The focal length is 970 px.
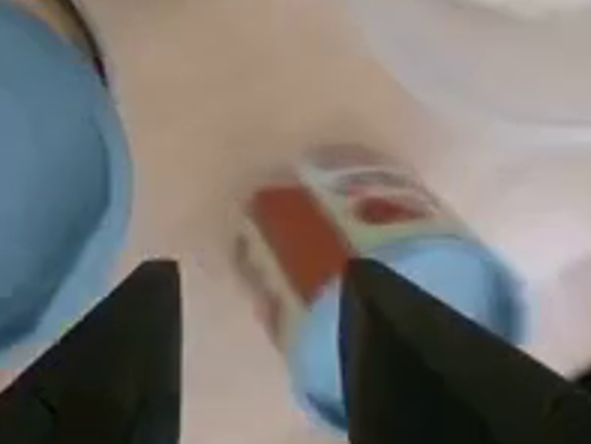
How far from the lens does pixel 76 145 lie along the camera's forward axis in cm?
13.8

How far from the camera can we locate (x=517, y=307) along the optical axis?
259mm

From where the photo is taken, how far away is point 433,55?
10.53 inches

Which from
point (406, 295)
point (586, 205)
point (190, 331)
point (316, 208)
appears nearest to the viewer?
point (406, 295)

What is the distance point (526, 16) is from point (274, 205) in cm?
8.8

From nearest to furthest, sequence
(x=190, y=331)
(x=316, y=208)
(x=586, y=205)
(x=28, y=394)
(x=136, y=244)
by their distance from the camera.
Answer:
(x=28, y=394), (x=316, y=208), (x=136, y=244), (x=190, y=331), (x=586, y=205)

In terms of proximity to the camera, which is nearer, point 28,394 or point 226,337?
point 28,394

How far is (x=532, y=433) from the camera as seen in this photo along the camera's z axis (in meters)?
0.071

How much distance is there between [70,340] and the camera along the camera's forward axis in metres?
0.084

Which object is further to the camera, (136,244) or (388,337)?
(136,244)

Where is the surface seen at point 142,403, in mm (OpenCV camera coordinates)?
(-11, 13, 72)

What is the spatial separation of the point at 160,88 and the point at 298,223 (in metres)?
0.052

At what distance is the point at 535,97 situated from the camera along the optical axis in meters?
0.273

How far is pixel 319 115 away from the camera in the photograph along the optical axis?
282 millimetres

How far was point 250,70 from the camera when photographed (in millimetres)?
268

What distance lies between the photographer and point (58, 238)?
0.471 feet

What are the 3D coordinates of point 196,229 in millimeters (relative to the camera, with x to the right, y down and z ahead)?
(-30, 2, 288)

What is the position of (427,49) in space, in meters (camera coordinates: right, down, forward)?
(0.035, -0.047, 0.267)

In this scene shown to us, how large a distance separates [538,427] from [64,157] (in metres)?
0.086

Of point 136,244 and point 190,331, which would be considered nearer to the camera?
point 136,244

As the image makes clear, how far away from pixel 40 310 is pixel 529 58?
0.578 feet

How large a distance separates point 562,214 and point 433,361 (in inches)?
10.12
